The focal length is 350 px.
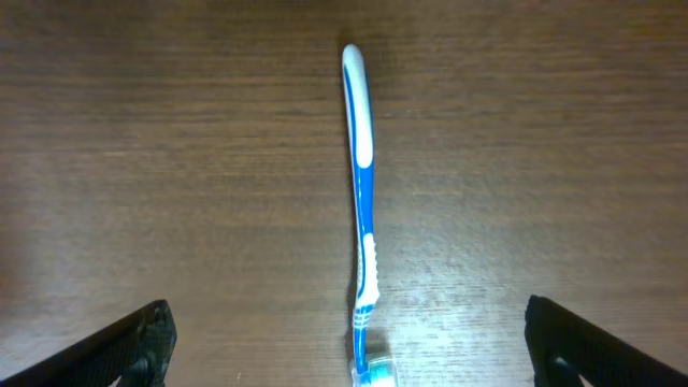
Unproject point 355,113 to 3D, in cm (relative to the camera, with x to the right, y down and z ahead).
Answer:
(0.6, -3.4, 14.9)

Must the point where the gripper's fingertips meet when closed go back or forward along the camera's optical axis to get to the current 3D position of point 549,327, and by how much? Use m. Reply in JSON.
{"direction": "back", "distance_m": 0.017}

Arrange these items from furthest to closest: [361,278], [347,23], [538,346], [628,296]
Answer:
[628,296] → [361,278] → [347,23] → [538,346]

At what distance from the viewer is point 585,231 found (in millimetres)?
180

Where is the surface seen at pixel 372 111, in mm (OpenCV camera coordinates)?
(15, -37, 160)

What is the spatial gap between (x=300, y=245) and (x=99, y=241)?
98 millimetres

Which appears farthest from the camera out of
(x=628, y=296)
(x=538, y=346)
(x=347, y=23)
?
(x=628, y=296)

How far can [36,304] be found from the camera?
0.578 ft

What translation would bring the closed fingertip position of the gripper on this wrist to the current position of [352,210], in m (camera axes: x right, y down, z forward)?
(0.006, -0.026, 0.076)

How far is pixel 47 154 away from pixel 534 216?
0.772 ft

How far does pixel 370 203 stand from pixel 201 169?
0.263 feet

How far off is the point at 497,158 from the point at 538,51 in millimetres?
51

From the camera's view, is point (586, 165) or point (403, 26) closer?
point (403, 26)

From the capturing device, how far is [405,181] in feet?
0.553

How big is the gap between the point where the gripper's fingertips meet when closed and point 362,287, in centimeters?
7.7

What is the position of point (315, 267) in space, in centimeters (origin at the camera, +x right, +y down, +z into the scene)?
(-1.3, 3.8, 17.7)

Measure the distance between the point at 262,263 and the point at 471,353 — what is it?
0.127 metres

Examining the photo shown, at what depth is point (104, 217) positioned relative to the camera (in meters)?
0.166

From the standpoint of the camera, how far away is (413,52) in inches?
6.08

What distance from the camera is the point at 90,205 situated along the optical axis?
6.48 inches

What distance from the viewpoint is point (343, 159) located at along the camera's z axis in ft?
0.541

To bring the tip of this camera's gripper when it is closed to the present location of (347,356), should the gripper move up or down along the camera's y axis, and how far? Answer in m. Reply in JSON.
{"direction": "down", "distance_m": 0.056}

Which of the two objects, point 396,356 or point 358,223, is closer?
point 358,223

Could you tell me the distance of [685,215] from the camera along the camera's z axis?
0.182 meters

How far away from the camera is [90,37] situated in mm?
146

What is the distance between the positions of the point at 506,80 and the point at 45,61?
203 mm
